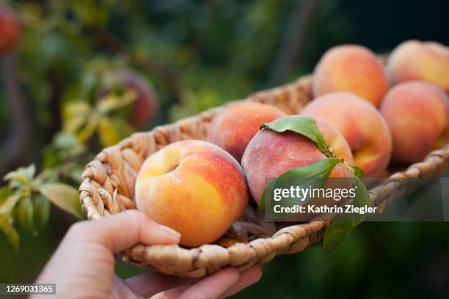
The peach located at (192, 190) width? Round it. 7 cm
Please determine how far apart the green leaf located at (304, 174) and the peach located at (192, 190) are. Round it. 7 cm
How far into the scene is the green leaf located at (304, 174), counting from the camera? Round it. 49 cm
